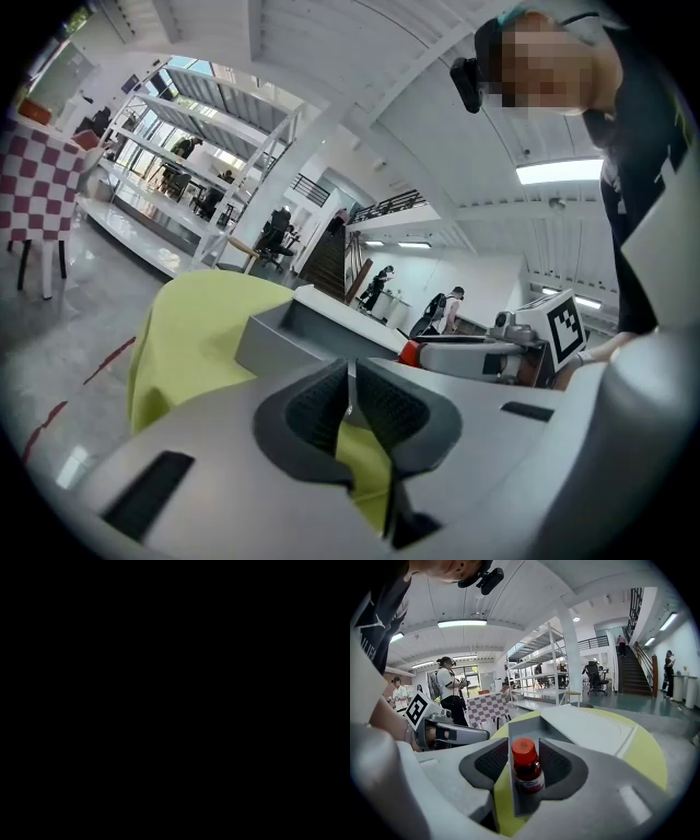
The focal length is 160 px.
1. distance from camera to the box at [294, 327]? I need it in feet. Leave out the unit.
0.9
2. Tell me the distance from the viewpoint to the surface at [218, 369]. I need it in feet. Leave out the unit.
0.4
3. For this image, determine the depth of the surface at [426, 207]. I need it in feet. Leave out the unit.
10.3
